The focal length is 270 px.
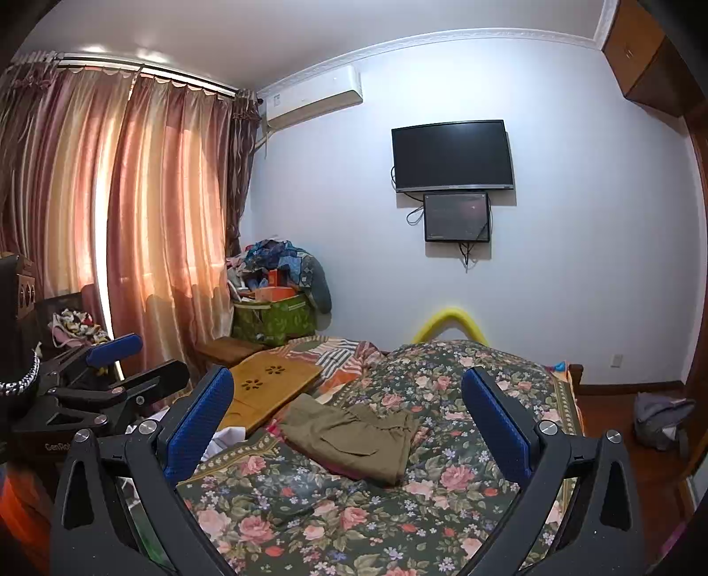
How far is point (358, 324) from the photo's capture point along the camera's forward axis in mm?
1960

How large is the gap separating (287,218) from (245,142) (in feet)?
2.82

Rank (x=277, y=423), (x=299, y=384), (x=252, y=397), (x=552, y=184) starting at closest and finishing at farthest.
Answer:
(x=277, y=423) < (x=252, y=397) < (x=299, y=384) < (x=552, y=184)

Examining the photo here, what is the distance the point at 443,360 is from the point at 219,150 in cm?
223.3

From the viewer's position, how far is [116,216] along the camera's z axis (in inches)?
46.21

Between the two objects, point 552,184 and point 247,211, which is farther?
point 247,211

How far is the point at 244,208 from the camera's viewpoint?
2.25 m

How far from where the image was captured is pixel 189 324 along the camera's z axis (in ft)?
5.28

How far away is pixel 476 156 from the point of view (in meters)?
1.31

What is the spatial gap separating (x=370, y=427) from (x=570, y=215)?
5.236 feet

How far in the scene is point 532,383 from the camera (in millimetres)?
621

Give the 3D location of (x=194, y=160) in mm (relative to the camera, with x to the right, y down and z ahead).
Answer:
(-1151, -1017, 1666)

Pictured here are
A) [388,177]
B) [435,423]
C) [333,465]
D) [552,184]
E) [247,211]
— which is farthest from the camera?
[247,211]

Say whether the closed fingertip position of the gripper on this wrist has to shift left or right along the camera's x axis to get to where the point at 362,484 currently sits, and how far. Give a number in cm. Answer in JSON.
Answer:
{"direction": "right", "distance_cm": 2.9}

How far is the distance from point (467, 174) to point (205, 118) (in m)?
2.04

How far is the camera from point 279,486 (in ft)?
1.30

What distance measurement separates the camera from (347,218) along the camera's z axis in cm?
185.7

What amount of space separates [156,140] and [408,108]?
1766mm

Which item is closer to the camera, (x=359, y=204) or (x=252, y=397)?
(x=252, y=397)

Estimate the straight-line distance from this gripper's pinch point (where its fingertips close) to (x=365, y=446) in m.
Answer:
0.43

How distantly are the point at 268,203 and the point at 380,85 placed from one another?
4.356 feet

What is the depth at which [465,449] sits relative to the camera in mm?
446

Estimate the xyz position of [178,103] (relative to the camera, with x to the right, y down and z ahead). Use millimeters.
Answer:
(-1315, -1493, 1444)

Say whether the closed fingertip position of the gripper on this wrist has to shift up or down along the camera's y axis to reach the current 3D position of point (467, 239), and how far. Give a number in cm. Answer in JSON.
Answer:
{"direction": "up", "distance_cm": 35.2}

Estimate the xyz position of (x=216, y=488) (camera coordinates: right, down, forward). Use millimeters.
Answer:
(-233, 349, 358)

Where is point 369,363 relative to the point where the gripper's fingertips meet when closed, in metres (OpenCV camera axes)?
(0.105, 0.277, 1.076)

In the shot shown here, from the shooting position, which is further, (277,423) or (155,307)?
(155,307)
